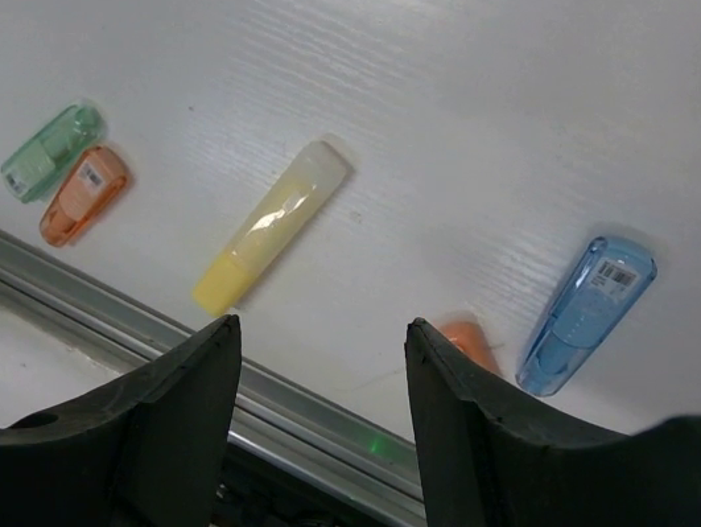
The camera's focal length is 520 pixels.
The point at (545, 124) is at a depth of 20.6 cm.
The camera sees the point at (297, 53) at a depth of 22.7 cm.
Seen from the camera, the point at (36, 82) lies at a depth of 28.4 cm.
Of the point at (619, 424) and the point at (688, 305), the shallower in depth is the point at (688, 305).
